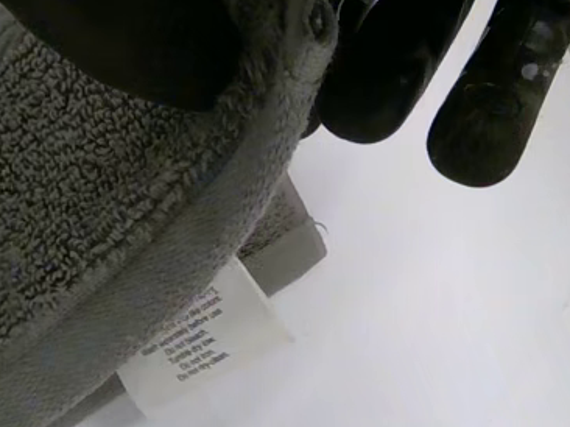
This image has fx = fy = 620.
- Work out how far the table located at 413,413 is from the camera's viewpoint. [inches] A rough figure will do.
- 11 inches
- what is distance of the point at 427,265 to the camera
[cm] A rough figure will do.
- 32 centimeters
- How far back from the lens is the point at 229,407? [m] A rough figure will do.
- 0.22 meters
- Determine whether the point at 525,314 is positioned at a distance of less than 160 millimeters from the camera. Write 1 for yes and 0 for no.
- 0
